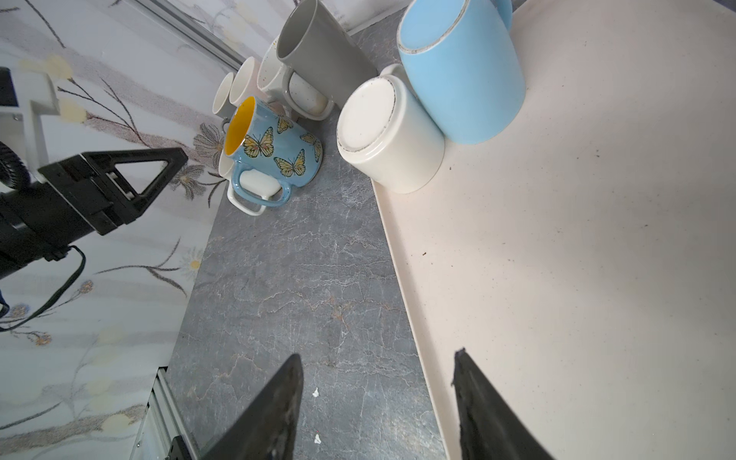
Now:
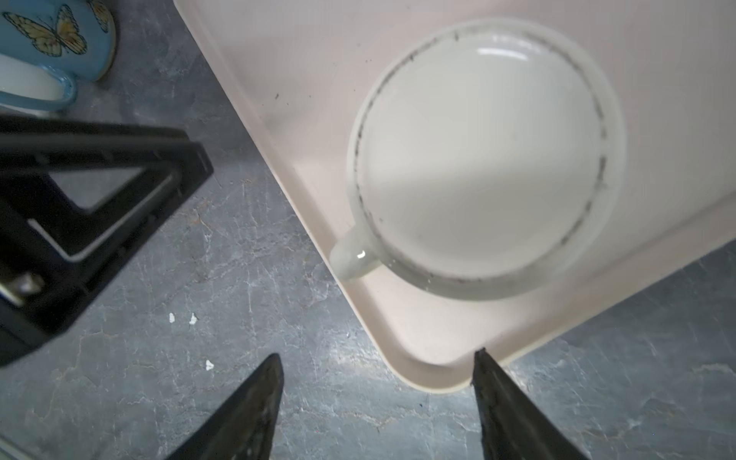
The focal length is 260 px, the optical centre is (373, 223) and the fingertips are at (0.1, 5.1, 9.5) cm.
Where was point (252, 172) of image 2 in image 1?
[390, 301]
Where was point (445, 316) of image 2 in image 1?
out of view
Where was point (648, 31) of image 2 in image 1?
out of view
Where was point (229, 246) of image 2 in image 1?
[358, 350]
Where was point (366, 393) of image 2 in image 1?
out of view
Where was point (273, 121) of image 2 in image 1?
[417, 271]
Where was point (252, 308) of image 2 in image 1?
[363, 414]
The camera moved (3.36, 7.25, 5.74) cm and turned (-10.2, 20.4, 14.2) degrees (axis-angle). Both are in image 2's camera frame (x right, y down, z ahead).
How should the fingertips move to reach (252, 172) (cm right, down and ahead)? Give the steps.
Same point in image 1: (390, 301)
Lens distortion: small, but non-square pixels can throw off triangulation
Depth by eye ~ 21.4 cm
Right of the camera ~ -10.0 cm
Down from the camera ~ -3.9 cm
From the fingertips = (right, down, depth) - fingertips = (-10.0, -3.9, 21.4) - (0.1, 5.1, 9.5) = (-10.1, -9.0, 11.9) cm
Between the fingers? no
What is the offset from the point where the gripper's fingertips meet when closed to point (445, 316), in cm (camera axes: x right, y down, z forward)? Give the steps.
Same point in image 1: out of view, so can't triangulate
Depth by eye ~ 15.4 cm
Right of the camera ~ 4.3 cm
Down from the camera ~ 5.2 cm
From the fingertips = (right, down, depth) - fingertips = (4.3, 5.2, 15.4) - (0.1, 5.1, 9.5) = (4.2, 0.1, 5.9) cm
Between the fingers? no
